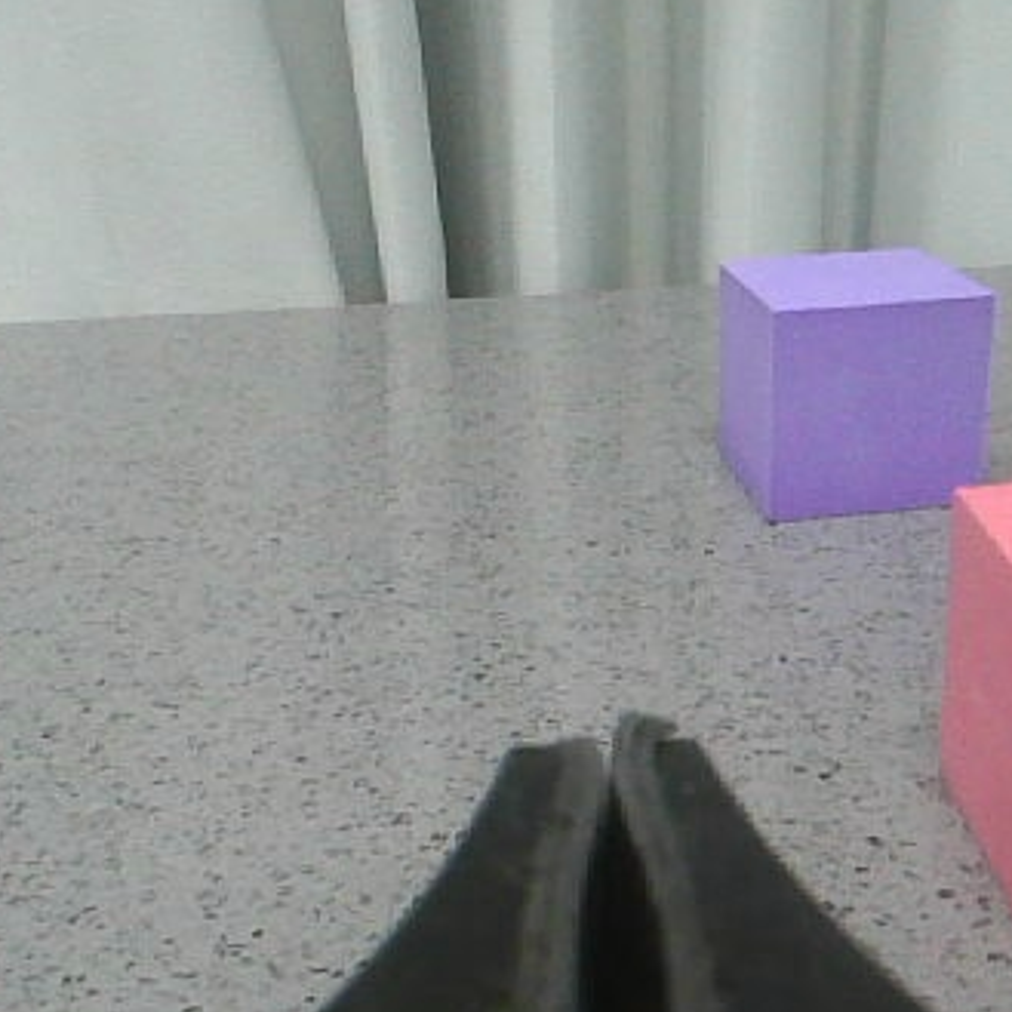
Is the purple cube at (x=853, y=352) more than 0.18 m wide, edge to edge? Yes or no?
No.
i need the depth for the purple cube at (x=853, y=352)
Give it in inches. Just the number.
15.6
